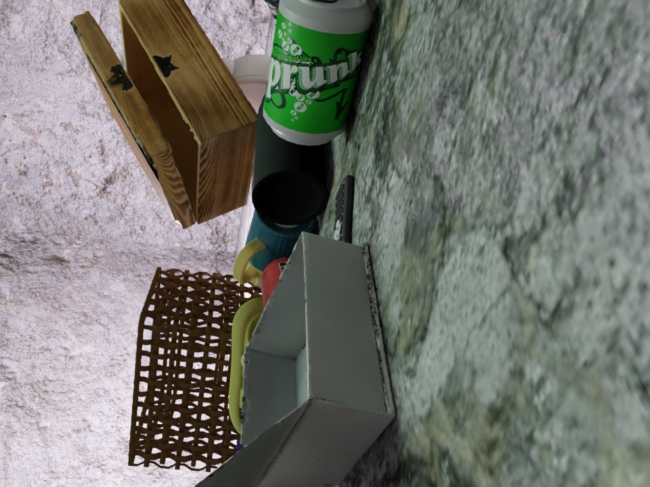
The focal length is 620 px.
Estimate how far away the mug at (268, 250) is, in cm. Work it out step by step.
Edges: (235, 278), (316, 219)
True size parallel to the image plane ≈ 12.7 cm
Size in the image = √((316 − 235)² + (278 − 219)²) = 100 px
Distance = focal length × true size ÷ size in the image = 620 × 12.7 ÷ 100 = 78.7 cm
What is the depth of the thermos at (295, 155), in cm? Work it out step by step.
Edges: (265, 98), (258, 214)
True size parallel to the image plane ≈ 14.4 cm
Size in the image = √((265 − 258)² + (214 − 98)²) = 116 px
Distance = focal length × true size ÷ size in the image = 620 × 14.4 ÷ 116 = 77.0 cm
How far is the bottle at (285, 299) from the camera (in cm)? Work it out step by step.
Edges: (293, 255), (293, 356)
True size parallel to the image plane ≈ 10.9 cm
Size in the image = 356 − 255 = 101 px
Distance = focal length × true size ÷ size in the image = 620 × 10.9 ÷ 101 = 66.9 cm
